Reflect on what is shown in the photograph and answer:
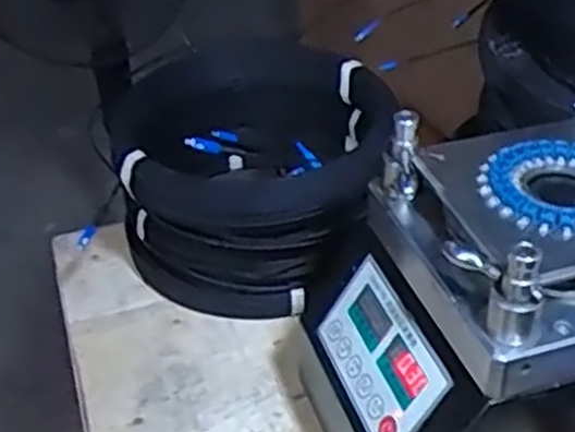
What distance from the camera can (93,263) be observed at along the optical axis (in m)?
0.98

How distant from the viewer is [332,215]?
808 mm

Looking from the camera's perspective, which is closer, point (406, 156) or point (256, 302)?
point (406, 156)

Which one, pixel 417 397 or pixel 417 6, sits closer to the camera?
pixel 417 397

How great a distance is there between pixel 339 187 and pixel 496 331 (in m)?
0.31

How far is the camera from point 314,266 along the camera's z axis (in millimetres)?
836

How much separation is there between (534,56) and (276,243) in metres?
0.35

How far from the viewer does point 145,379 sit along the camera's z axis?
0.82 meters

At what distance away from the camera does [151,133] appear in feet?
3.36

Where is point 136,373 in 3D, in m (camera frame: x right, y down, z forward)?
(-0.150, 0.157, 0.825)

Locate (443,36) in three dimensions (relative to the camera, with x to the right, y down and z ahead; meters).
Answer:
(0.269, -0.308, 1.415)

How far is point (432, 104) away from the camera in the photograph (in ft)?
5.14

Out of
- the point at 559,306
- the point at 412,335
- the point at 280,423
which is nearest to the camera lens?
the point at 559,306

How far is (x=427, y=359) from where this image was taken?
58.2cm

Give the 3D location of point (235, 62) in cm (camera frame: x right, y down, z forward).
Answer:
(-6.0, -17.8, 97.1)

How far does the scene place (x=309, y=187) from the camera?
793 millimetres

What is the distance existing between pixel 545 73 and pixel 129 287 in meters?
0.52

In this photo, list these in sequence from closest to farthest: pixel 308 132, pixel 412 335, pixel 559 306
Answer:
pixel 559 306
pixel 412 335
pixel 308 132

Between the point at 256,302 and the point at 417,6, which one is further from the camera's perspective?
the point at 417,6

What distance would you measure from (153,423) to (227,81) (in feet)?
1.37

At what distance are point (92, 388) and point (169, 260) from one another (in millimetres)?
159

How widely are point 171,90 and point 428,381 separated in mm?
536

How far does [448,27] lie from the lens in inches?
54.47
